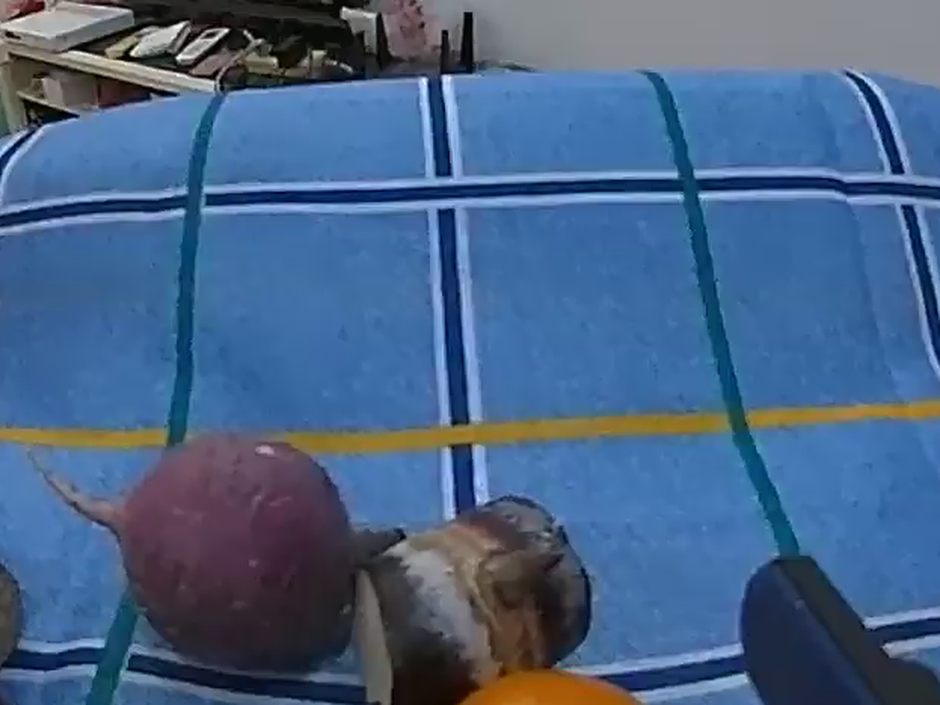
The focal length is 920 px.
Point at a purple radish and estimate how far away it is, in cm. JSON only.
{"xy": [234, 539], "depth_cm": 16.7}
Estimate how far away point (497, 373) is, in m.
0.255
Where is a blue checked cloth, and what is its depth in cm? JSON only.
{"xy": [528, 260], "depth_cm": 27.2}
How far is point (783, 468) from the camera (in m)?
0.222
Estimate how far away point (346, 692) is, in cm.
18.2
